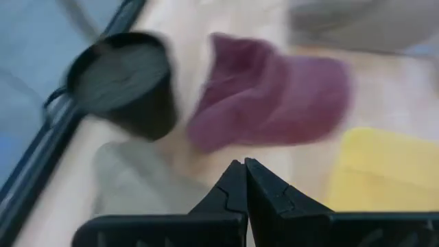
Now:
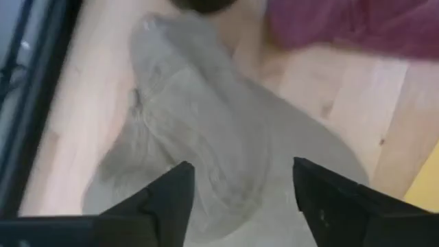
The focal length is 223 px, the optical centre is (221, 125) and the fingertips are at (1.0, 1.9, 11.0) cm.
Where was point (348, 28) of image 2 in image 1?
[242, 130]
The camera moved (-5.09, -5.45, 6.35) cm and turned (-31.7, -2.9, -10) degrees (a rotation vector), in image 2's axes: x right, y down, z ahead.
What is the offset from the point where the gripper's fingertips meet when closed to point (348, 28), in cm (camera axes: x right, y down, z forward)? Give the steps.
In image 1: (242, 130)
Lens distortion: small
With the camera's turn undone = (242, 130) rotated by (31.7, 2.9, 10) degrees = (269, 0)
Parallax in x = 269 − 348 = -79 px
Pixels from centre = 269 − 221 = 48 px
Depth = (focal length × move right − pixels from centre × move ahead) ÷ parallax = (223 × (-5.09) − 48 × 6.35) ÷ (-79) = (-1135.07 − 304.8) ÷ (-79) = -1439.87 ÷ (-79) = 18.2 cm
Right of the camera ≈ 10.6 cm
Down from the camera ≈ -8.0 cm
From the fingertips = (right, down, depth) − fingertips = (10.6, -8.0, 18.2) − (1.0, 1.9, 11.0) = (9.6, -9.9, 7.2) cm
Is that point where the fingertips would close? no
